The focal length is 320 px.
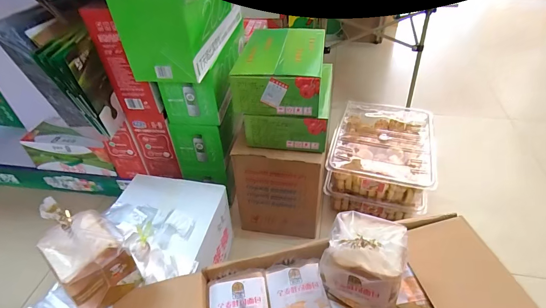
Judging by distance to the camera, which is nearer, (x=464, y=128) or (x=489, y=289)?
(x=489, y=289)

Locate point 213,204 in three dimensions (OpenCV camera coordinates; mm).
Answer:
(-159, 134, 846)

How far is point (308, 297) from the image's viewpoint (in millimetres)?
627

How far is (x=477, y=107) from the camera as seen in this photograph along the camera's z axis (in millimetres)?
1571

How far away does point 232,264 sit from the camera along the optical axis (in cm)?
69.9

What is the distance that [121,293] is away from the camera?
0.652 metres

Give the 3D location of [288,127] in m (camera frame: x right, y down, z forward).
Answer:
(0.039, -0.066, 0.786)

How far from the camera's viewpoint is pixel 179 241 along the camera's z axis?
2.495 feet

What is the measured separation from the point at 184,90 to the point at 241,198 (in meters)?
0.349

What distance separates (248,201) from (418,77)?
1473 millimetres

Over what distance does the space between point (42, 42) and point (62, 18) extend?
0.113m

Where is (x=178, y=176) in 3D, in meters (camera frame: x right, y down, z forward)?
(-0.323, 0.075, 1.083)

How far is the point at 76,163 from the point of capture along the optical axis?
3.695 ft

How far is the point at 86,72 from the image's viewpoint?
769 millimetres

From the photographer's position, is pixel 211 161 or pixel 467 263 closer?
pixel 467 263

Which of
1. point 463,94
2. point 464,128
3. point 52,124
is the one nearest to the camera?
point 52,124

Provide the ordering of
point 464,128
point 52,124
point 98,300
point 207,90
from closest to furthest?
1. point 98,300
2. point 207,90
3. point 52,124
4. point 464,128

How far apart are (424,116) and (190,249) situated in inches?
33.78

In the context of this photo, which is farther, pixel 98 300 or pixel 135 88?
pixel 135 88

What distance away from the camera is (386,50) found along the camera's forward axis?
2181 mm

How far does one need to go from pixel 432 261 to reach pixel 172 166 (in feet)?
2.604

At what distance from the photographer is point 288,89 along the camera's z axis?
0.726 meters

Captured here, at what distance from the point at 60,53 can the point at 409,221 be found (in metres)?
0.888
